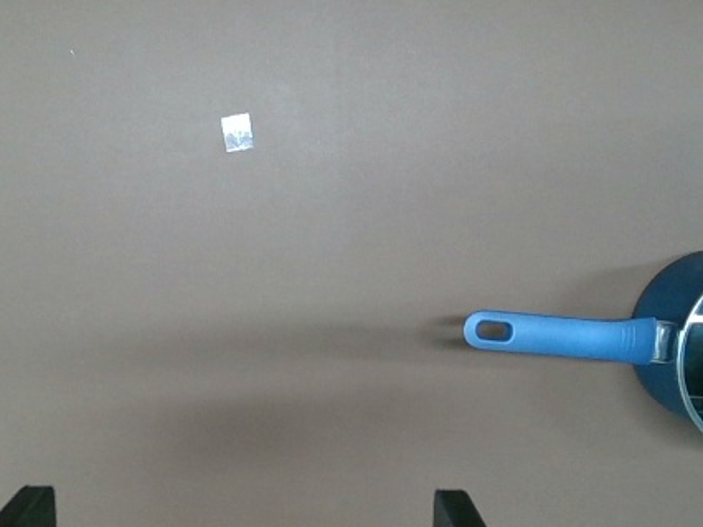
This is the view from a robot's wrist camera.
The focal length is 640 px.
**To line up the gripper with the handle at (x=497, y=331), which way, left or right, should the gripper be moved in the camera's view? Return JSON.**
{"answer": "right"}

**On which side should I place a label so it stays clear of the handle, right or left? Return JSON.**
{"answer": "left"}

